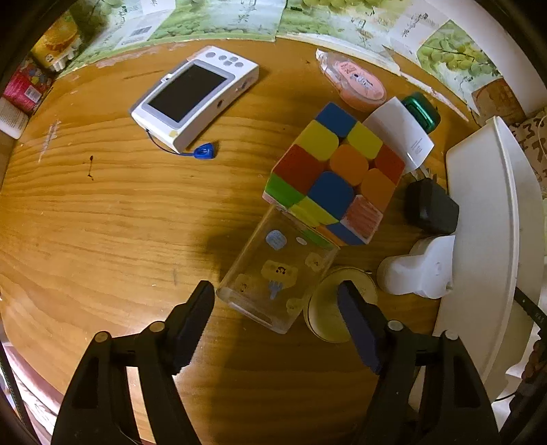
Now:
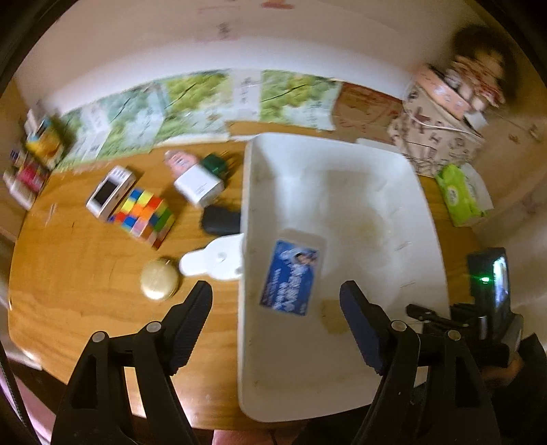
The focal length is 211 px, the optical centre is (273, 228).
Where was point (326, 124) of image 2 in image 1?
[472, 103]
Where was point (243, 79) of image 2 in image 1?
[421, 12]
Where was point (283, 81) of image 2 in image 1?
[459, 41]
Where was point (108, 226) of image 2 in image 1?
[190, 165]
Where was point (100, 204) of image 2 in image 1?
[175, 116]
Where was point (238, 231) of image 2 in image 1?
[454, 231]
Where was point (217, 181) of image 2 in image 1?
[433, 143]
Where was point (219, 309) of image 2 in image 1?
hidden
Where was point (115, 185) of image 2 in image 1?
[216, 78]
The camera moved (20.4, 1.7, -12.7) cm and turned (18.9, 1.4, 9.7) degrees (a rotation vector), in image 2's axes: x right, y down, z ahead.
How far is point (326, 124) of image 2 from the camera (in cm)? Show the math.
Same point in image 1: (472, 103)
Lens distortion: too large to triangulate
Depth ≈ 40.2 cm
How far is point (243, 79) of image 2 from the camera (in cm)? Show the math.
Same point in image 1: (421, 12)
Lens distortion: too large to triangulate
Depth ≈ 32.4 cm
